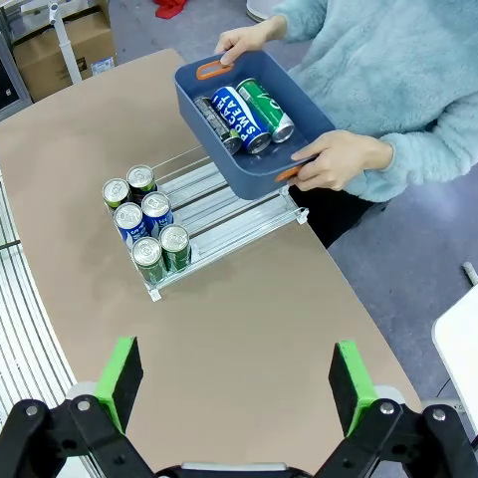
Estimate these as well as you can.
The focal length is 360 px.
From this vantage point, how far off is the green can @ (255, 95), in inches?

23.9 in from the camera.

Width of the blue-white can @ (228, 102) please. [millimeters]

Looks like 44 mm.

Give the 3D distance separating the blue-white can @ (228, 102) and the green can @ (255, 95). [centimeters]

5.1 cm or so.

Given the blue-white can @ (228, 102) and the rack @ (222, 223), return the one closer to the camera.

The blue-white can is nearer the lens.

